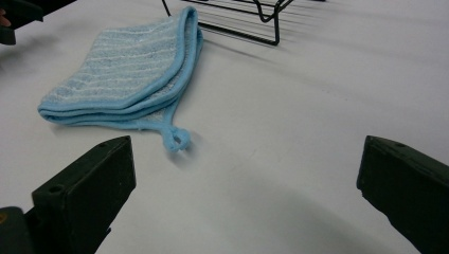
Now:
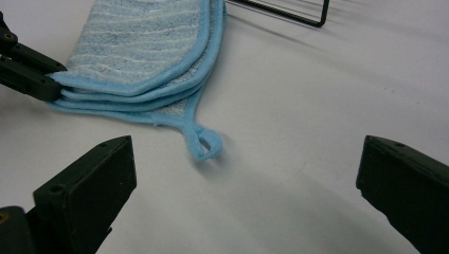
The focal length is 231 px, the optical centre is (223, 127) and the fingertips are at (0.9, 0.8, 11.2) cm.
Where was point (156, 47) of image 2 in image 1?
[141, 67]
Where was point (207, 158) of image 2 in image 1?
[177, 149]
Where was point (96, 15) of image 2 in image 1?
[97, 46]
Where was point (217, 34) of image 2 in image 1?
[191, 55]
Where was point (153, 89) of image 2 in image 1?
[138, 102]
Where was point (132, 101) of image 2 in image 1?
[122, 112]
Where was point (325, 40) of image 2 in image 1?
[280, 56]
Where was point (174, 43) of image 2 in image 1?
[155, 64]
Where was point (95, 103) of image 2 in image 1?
[91, 115]
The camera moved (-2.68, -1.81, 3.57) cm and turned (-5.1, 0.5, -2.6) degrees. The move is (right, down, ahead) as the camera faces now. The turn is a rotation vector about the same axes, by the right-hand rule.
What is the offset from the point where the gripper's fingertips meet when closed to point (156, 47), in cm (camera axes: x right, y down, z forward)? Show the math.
In image 1: (141, 67)
Lens distortion: small
With the camera's turn undone = (141, 67) rotated by (5.1, -0.5, 2.6) degrees = (140, 40)
Parallax in x = 140 - 156 = -16 px
Pixels from centre = 140 - 223 = -83 px
Depth = (focal length * move right - pixels from centre * move ahead) / parallax = (231 * (-2.68) - (-83) * 3.57) / (-16) = (-619.08 - (-296.31)) / (-16) = -322.77 / (-16) = 20.2 cm
Right of the camera = (x - centre x) * depth / focal length = (156 - 223) * 20.2 / 231 = -5.9 cm
Down from the camera = (y - centre y) * depth / focal length = (47 - 127) * 20.2 / 231 = -7.0 cm
From the fingertips = (right, down, depth) - fingertips = (-5.9, -7.0, 20.2) - (0.9, 0.8, 11.2) = (-6.8, -7.8, 9.0) cm
Is that point where the fingertips would close? no
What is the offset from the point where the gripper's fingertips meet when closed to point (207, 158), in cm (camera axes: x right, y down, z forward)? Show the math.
In image 1: (177, 149)
Lens distortion: small
With the camera's turn undone = (177, 149) rotated by (5.1, -0.5, 2.6) degrees = (175, 126)
Parallax in x = 175 - 207 = -32 px
Pixels from centre = 175 - 223 = -48 px
Depth = (focal length * move right - pixels from centre * move ahead) / parallax = (231 * (-2.68) - (-48) * 3.57) / (-32) = (-619.08 - (-171.36)) / (-32) = -447.72 / (-32) = 14.0 cm
Right of the camera = (x - centre x) * depth / focal length = (207 - 223) * 14.0 / 231 = -1.0 cm
Down from the camera = (y - centre y) * depth / focal length = (158 - 127) * 14.0 / 231 = 1.9 cm
From the fingertips = (right, down, depth) - fingertips = (-1.0, 1.9, 14.0) - (0.9, 0.8, 11.2) = (-1.9, 1.1, 2.8) cm
Is that point where the fingertips would close? no
